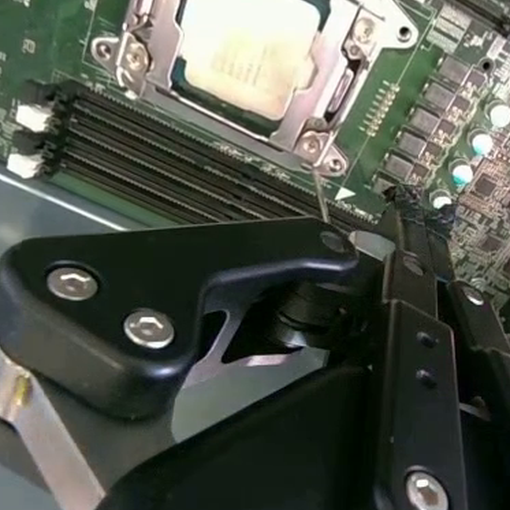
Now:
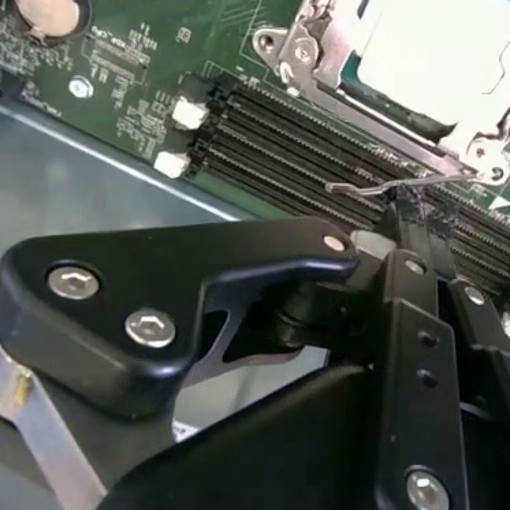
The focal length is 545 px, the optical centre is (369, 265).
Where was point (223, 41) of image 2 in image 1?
[65, 51]
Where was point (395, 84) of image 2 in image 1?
[221, 84]
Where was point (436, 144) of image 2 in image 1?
[269, 139]
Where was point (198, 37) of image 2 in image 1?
[42, 48]
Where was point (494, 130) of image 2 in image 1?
[321, 124]
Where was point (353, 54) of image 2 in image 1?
[179, 57]
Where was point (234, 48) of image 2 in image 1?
[76, 57]
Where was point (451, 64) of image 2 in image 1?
[268, 64]
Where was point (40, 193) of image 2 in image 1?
out of view
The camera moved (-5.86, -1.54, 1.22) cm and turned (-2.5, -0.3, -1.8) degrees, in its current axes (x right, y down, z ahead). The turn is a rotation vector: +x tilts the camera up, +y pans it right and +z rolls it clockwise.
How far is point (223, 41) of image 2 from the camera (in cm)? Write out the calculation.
Match in image 1: (65, 51)
Lens distortion: small
Corrected for the turn = (65, 51) rotated by (2.5, 0.3, 1.8) degrees = (70, 14)
Parallax in x = 70 − 223 = -153 px
Pixels from centre = 70 − 369 = -299 px
Depth = (focal length × move right − pixels from centre × move ahead) / parallax = (545 × (-5.86) − (-299) × 1.22) / (-153) = (-3193.7 − (-364.78)) / (-153) = -2828.92 / (-153) = 18.5 cm
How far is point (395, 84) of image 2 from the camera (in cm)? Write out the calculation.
Match in image 1: (221, 84)
Lens distortion: small
Corrected for the turn = (221, 84) rotated by (2.5, 0.3, 1.8) degrees = (228, 53)
Parallax in x = 228 − 395 = -167 px
Pixels from centre = 228 − 369 = -141 px
Depth = (focal length × move right − pixels from centre × move ahead) / parallax = (545 × (-5.86) − (-141) × 1.22) / (-167) = (-3193.7 − (-172.02)) / (-167) = -3021.68 / (-167) = 18.1 cm
